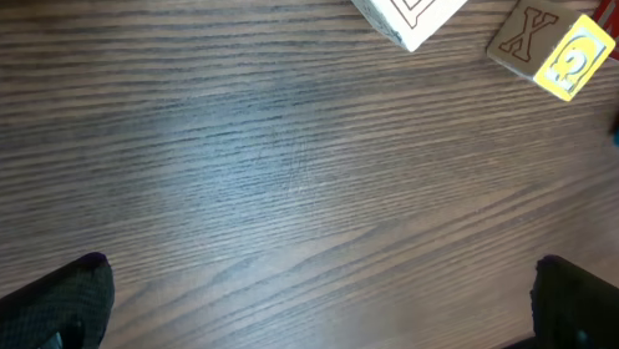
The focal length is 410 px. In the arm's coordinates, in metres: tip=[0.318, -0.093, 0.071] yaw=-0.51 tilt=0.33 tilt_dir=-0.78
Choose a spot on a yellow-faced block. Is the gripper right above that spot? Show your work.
Yellow-faced block: pixel (552, 45)
Where the gripper would land: (249, 116)
Offset right in the image ≈ 0.114 m
Offset up in the image ≈ 0.028 m
Image right, in the arm's axes = (cos(yaw), sin(yaw)) = (cos(-0.51), sin(-0.51)) = (0.873, -0.488)
Image up, in the arm's axes = (-sin(yaw), cos(yaw)) = (0.488, 0.873)
Move = offset right × image right + offset up × image up = 0.114 × (0.873, -0.488) + 0.028 × (0.488, 0.873) = (0.113, -0.031) m
New position = tip + move = (0.318, -0.093) + (0.113, -0.031) = (0.431, -0.124) m
Length of the move = √(0.113² + (-0.031)²) = 0.117 m
Lined up (within 0.02 m)? 0.117 ≥ 0.02, so no
